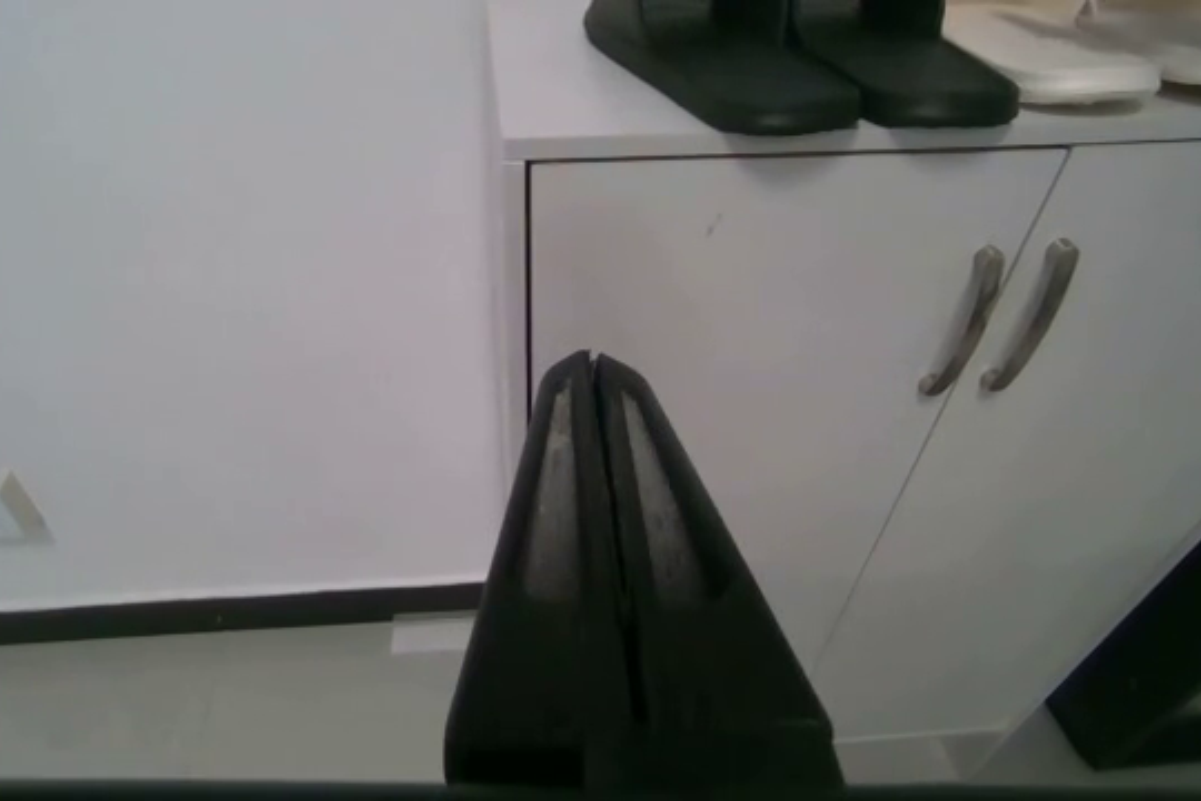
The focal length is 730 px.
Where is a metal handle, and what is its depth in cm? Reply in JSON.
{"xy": [1061, 254], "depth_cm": 35.1}
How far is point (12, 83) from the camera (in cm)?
52.3
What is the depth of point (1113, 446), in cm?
46.4
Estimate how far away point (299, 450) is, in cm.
76.1
